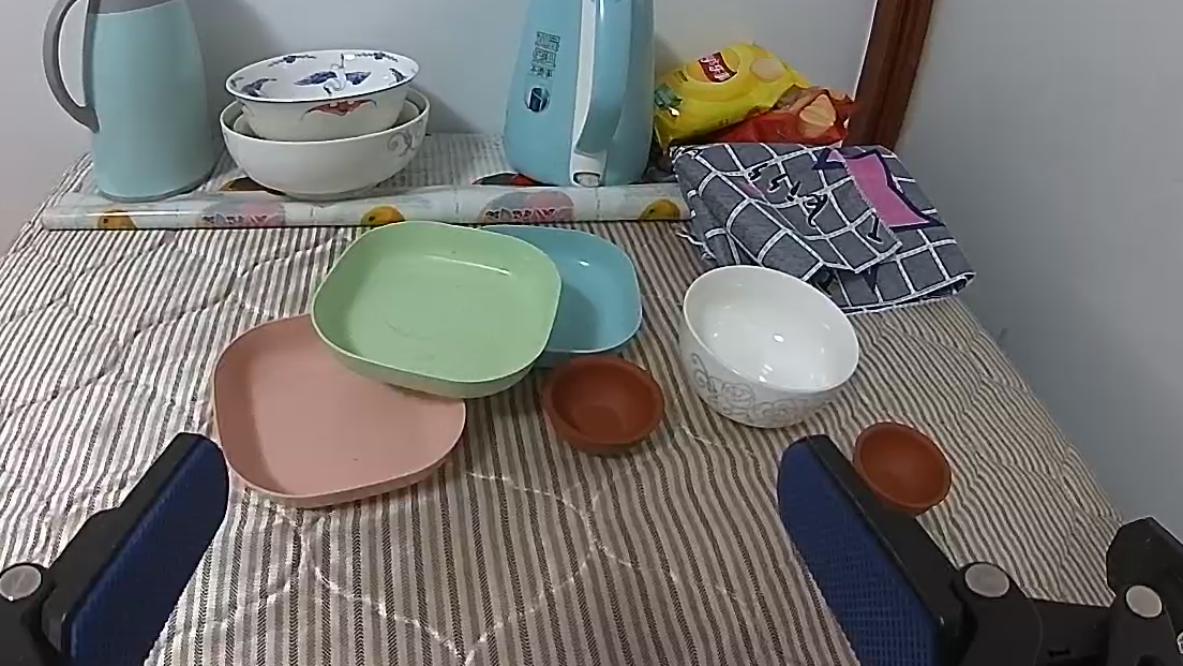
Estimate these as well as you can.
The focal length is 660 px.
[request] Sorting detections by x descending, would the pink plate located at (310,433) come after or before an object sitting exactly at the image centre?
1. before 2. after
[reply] 2
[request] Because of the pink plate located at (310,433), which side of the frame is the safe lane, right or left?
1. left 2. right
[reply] 2
